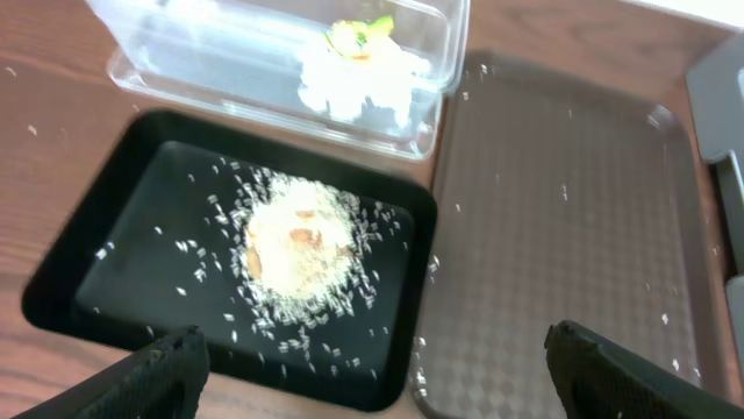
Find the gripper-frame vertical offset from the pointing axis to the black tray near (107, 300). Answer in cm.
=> The gripper's vertical error to the black tray near (107, 300), expressed in its own frame, is 11.8cm down.
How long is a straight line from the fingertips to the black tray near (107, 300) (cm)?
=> The fingertips are 28.6cm from the black tray near (107, 300).
